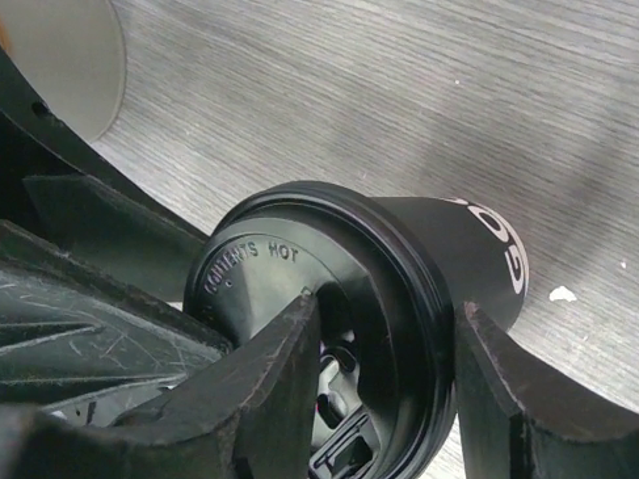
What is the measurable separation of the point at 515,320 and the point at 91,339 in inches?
5.79

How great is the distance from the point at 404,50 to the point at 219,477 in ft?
0.709

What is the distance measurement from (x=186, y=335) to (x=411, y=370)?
0.205ft

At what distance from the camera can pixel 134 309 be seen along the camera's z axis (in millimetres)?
155

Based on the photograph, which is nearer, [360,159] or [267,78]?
[360,159]

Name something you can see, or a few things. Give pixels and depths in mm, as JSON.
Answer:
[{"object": "lid", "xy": [269, 272], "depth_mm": 153}]

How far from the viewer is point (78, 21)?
0.339 m

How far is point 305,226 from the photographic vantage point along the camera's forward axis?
144 millimetres

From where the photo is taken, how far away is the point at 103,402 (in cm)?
17.3

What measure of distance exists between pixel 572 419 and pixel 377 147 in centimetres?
20.2

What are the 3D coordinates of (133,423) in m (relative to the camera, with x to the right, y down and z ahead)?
(-0.023, 0.023, 0.076)

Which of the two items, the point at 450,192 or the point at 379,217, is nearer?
the point at 379,217

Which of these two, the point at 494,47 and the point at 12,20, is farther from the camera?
the point at 12,20

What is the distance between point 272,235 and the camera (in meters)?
0.150

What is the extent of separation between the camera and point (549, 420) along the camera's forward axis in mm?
69

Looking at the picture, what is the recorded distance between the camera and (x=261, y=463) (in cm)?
8.0

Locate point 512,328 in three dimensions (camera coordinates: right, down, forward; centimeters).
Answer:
(8.2, 3.8, 23.3)

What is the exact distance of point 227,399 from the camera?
0.085 meters
